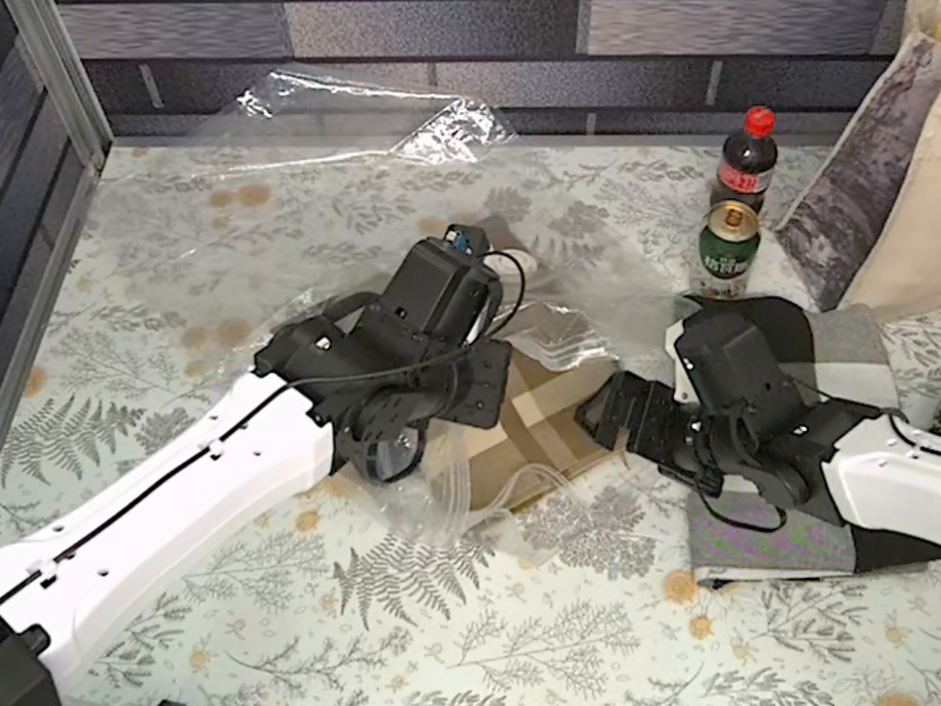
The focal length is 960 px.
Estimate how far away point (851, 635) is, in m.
0.851
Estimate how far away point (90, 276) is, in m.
1.108
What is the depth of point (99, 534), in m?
0.459
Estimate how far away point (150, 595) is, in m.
0.476
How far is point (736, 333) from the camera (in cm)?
71.3
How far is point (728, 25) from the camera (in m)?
1.155
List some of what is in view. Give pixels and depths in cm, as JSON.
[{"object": "dark soy sauce bottle", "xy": [747, 168], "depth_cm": 107.0}, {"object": "green drink can", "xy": [730, 241], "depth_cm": 99.2}]
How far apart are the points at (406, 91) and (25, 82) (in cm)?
44.3
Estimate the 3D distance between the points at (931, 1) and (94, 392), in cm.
98.2
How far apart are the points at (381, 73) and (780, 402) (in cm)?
68.3
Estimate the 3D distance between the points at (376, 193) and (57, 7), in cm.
42.4
